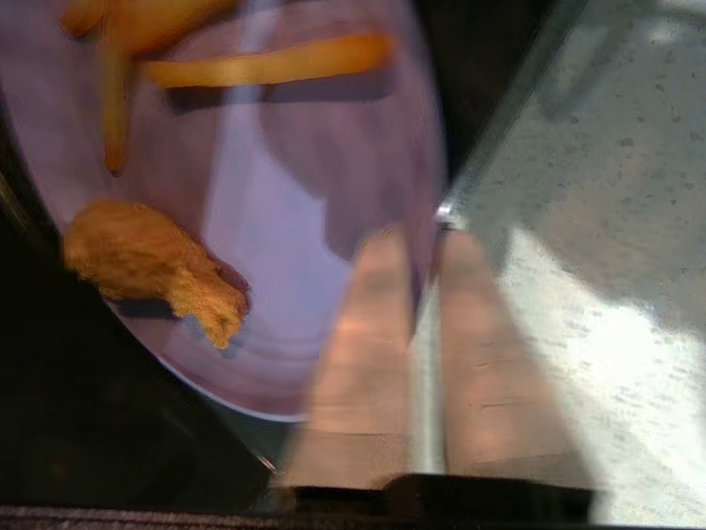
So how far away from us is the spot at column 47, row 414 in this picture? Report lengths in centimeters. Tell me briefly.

The camera is 24 cm from the spot at column 47, row 414.

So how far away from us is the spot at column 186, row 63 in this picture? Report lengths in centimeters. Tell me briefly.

The camera is 18 cm from the spot at column 186, row 63.

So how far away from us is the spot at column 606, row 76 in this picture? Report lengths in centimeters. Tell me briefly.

The camera is 16 cm from the spot at column 606, row 76.

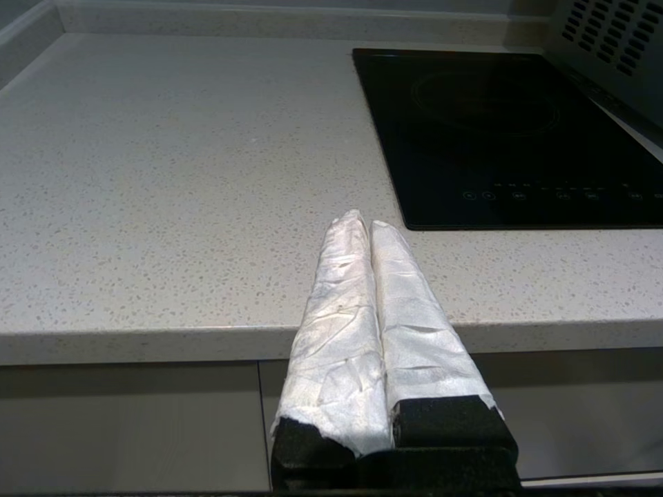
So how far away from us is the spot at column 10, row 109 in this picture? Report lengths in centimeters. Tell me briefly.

The camera is 52 cm from the spot at column 10, row 109.

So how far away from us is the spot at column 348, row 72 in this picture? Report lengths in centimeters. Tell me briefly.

The camera is 65 cm from the spot at column 348, row 72.

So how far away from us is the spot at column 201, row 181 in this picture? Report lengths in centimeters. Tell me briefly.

The camera is 43 cm from the spot at column 201, row 181.

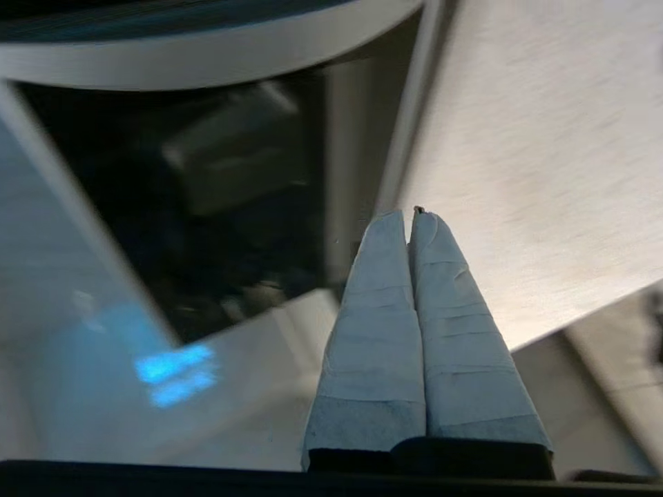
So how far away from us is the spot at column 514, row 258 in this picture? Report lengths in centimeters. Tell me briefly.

The camera is 35 cm from the spot at column 514, row 258.

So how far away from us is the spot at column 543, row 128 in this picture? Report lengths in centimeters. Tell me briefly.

The camera is 28 cm from the spot at column 543, row 128.

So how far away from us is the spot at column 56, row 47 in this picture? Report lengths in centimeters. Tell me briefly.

The camera is 19 cm from the spot at column 56, row 47.

